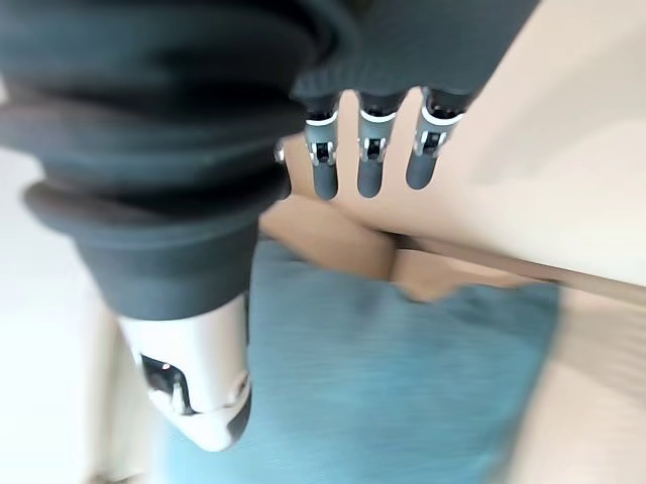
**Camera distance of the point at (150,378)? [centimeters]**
7.5

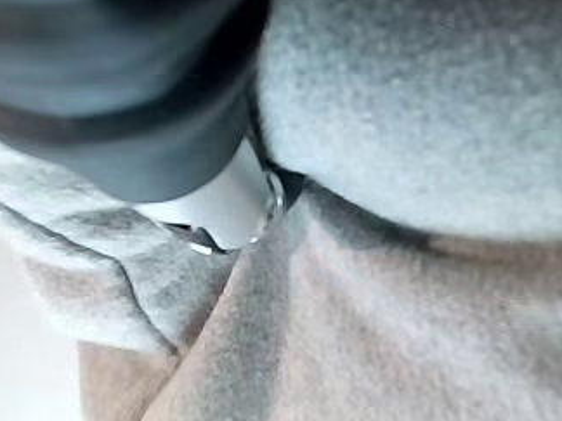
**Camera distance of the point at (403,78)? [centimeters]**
7.8

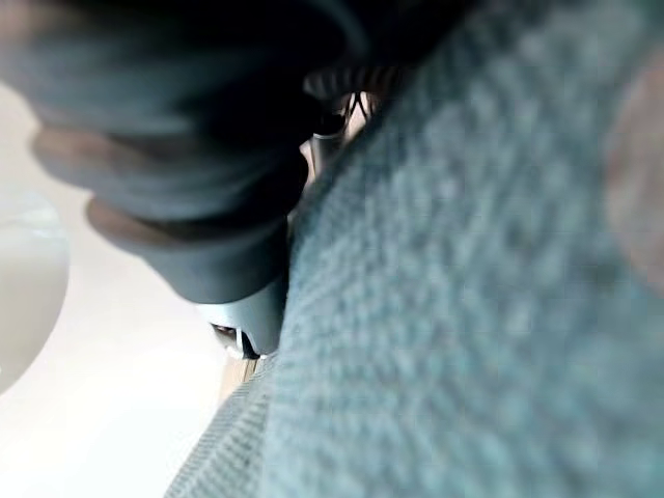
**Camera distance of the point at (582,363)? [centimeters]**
4.3

